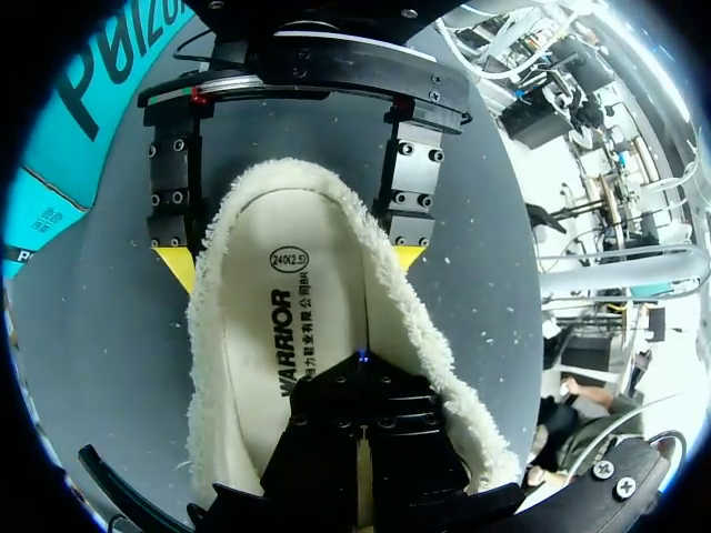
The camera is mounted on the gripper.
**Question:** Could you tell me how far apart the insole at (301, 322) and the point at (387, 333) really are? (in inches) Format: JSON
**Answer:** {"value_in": 1.5}

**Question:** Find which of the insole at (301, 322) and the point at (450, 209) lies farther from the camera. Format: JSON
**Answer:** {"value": "point at (450, 209)"}

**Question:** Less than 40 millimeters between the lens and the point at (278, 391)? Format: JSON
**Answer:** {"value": false}

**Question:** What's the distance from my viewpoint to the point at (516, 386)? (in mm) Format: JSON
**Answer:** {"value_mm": 184}

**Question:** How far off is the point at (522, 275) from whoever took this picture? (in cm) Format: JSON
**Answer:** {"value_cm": 20.0}

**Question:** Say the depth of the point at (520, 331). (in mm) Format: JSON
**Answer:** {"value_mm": 191}

